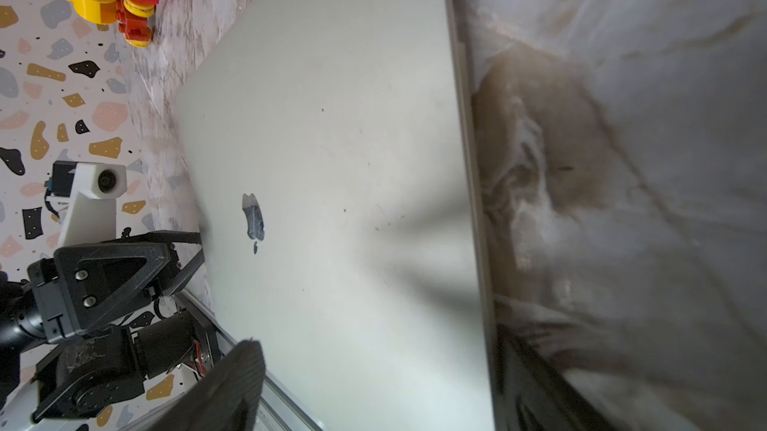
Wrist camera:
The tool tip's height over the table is 3 centimeters.
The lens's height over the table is 9 centimeters.
